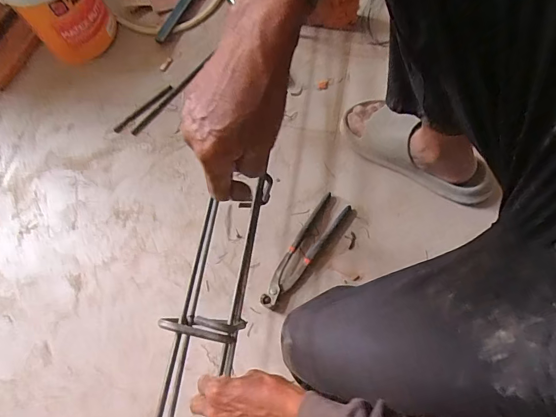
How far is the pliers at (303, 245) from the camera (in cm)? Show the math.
Edges: (343, 201), (265, 307)
Real size across the view ~ 22.1 cm
Size in the image = sqrt((343 - 265)**2 + (307 - 201)**2) = 132 px
Focal length ~ 390 px
Distance from the camera = focal length * real size / size in the image = 390 * 22.1 / 132 = 65.3 cm
